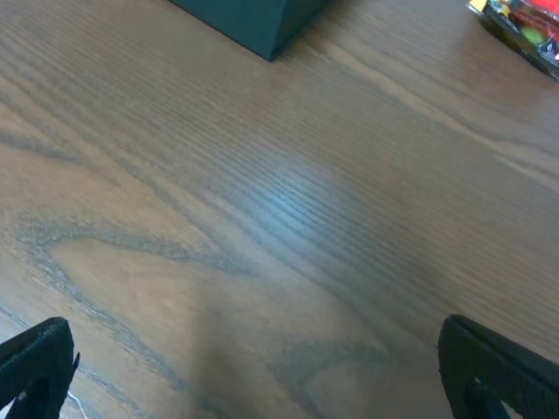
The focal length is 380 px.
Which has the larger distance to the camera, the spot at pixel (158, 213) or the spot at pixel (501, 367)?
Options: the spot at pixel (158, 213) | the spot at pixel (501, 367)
the spot at pixel (158, 213)
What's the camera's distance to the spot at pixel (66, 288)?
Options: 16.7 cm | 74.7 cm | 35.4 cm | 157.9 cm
16.7 cm
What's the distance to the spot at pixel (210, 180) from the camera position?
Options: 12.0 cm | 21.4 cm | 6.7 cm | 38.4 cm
21.4 cm
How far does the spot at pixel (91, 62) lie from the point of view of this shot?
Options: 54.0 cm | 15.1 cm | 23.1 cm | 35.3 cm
23.1 cm
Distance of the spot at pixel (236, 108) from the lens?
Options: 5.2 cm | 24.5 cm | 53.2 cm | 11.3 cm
24.5 cm
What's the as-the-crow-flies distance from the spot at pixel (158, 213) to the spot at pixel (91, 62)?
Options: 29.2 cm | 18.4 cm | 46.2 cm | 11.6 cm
11.6 cm
